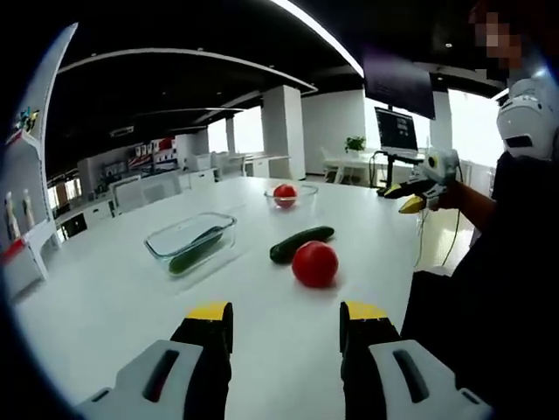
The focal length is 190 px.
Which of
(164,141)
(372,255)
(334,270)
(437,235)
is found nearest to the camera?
(334,270)

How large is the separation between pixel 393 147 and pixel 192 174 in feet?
7.61

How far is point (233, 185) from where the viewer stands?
1070mm

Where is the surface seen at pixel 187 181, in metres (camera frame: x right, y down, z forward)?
(-1.285, -0.420, 2.162)

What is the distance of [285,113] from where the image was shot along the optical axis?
3.90m

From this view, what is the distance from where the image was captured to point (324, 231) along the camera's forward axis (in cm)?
38.7

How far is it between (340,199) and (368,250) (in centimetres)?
36.1

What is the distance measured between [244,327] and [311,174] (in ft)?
17.16

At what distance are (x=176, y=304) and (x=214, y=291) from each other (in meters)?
0.07

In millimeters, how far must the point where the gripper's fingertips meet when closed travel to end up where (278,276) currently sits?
177

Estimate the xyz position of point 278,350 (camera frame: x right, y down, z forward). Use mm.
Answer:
(-8, 151, 165)

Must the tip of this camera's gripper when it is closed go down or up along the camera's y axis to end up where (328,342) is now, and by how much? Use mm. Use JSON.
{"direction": "down", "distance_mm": 95}

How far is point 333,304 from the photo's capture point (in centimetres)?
22.5

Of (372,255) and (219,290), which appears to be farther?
(372,255)

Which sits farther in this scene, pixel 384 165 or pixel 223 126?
pixel 223 126

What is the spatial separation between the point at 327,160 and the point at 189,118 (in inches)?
203.69

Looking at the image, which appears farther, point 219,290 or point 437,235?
point 437,235

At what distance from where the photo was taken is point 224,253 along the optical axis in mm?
370

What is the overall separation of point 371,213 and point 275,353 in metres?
0.47

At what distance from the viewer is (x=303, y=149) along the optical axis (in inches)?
181.01

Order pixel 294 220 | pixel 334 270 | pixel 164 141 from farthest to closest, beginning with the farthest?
pixel 164 141 → pixel 294 220 → pixel 334 270

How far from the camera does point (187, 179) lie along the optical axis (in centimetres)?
215.9

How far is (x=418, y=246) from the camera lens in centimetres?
32.3

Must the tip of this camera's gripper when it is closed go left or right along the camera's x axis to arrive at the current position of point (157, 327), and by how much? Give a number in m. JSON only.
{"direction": "left", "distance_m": 0.173}

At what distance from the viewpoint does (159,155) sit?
4.83 metres

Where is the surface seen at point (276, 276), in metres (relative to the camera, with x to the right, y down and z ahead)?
(-0.015, 0.104, 0.293)

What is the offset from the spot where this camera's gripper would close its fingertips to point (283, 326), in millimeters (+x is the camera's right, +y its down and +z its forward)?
(0, 89, 74)
